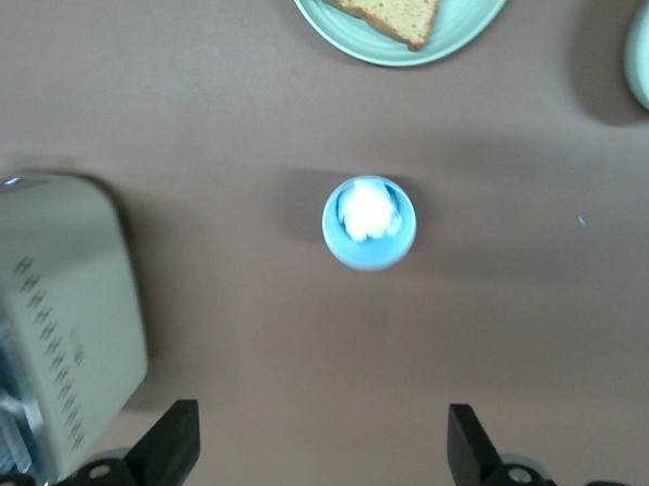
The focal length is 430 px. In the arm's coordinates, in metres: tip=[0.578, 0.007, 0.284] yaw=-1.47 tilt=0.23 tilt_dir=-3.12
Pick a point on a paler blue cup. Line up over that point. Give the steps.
Paler blue cup: at (373, 253)
Spot straight below the gripper: (343, 254)
Gap right in the image ≈ 0.027 m
Gap up in the image ≈ -0.001 m
Image right, in the arm's axes = (cos(yaw), sin(yaw)) = (cos(-1.47), sin(-1.47)) = (0.101, -0.995)
Image up, in the arm's axes = (-sin(yaw), cos(yaw)) = (0.995, 0.101)
Move = gap right * image right + gap up * image up = 0.027 * (0.101, -0.995) + (-0.001) * (0.995, 0.101) = (0.002, -0.027) m
New position = tip + move = (0.578, 0.007) + (0.002, -0.027) = (0.580, -0.020) m
Length of the move = sqrt(0.002^2 + (-0.027)^2) = 0.027 m
Lined up before moving (within 0.02 m)? 0.027 >= 0.02, so no
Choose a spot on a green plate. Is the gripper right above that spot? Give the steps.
Green plate: at (460, 21)
Spot straight below the gripper: (343, 254)
Gap right in the image ≈ 0.103 m
Gap up in the image ≈ 0.196 m
Image right, in the arm's axes = (cos(yaw), sin(yaw)) = (cos(-1.47), sin(-1.47)) = (0.101, -0.995)
Image up, in the arm's axes = (-sin(yaw), cos(yaw)) = (0.995, 0.101)
Move = gap right * image right + gap up * image up = 0.103 * (0.101, -0.995) + 0.196 * (0.995, 0.101) = (0.205, -0.083) m
New position = tip + move = (0.578, 0.007) + (0.205, -0.083) = (0.783, -0.076) m
Length of the move = sqrt(0.205^2 + (-0.083)^2) = 0.221 m
Lined up (within 0.02 m)? 0.221 >= 0.02, so no
